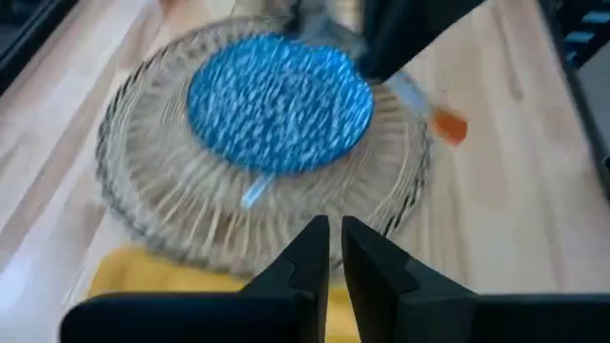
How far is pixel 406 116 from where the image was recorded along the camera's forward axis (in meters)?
0.374

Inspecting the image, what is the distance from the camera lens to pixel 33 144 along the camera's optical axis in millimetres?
343

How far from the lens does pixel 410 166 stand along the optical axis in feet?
1.113

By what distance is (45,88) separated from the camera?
1.254 ft

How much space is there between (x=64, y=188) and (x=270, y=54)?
27.7 cm

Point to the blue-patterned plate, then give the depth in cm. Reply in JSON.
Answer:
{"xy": [277, 103], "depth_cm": 36.2}

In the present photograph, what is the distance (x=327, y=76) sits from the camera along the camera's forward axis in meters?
0.382

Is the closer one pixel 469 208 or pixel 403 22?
pixel 403 22

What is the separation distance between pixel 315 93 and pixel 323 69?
42 mm

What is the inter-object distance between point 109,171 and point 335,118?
0.249m

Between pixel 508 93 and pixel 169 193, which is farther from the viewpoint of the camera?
pixel 508 93

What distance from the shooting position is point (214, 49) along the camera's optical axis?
0.413 m

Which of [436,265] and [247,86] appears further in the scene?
[247,86]

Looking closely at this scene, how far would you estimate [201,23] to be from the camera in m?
0.445

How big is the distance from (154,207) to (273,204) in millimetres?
116

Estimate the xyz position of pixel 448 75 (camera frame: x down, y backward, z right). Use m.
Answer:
(-0.132, -0.409, 0.187)

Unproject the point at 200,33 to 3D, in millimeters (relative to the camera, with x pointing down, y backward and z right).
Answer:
(-196, -427, -149)

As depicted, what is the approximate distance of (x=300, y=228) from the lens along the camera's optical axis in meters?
0.300
